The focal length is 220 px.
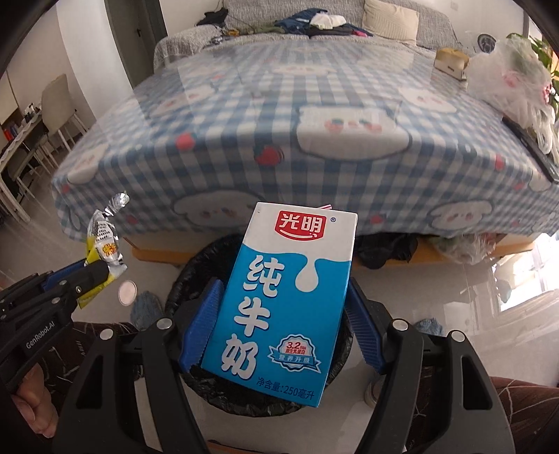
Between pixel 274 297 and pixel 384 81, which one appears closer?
pixel 274 297

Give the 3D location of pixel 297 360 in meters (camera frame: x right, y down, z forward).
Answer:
(0.006, 0.061, 0.085)

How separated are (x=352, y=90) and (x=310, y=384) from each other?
275 mm

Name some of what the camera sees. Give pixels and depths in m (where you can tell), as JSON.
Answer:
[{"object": "clear plastic bag", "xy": [514, 80]}, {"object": "small box", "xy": [450, 61]}, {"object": "snack wrapper", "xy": [104, 244], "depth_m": 0.126}]

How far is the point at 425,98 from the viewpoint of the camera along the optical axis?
20.8 centimetres

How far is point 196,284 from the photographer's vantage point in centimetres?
33.4

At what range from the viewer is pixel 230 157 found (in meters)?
0.183

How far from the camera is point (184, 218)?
271mm

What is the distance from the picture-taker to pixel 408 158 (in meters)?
0.168

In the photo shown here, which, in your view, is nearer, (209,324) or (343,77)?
(209,324)

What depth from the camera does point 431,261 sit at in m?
0.389

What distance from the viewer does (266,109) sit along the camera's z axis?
7.34 inches

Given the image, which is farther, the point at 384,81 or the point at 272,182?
the point at 384,81

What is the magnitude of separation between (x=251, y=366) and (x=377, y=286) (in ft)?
1.741

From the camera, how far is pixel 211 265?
347 mm

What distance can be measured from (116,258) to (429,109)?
0.356 meters

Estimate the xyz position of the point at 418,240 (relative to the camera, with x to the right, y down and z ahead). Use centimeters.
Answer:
(29.0, 2.8, 40.6)

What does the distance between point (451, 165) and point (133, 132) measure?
37.1cm
